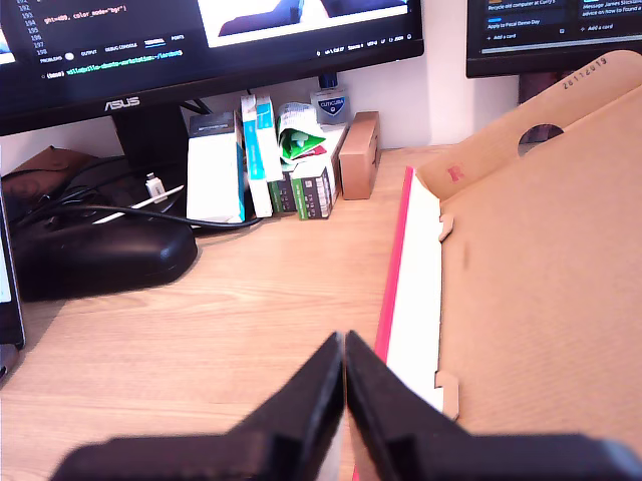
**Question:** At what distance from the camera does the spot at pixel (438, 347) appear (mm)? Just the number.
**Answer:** 288

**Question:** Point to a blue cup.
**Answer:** No blue cup in view

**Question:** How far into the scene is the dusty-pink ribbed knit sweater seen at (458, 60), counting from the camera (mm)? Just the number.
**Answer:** Dusty-pink ribbed knit sweater not found

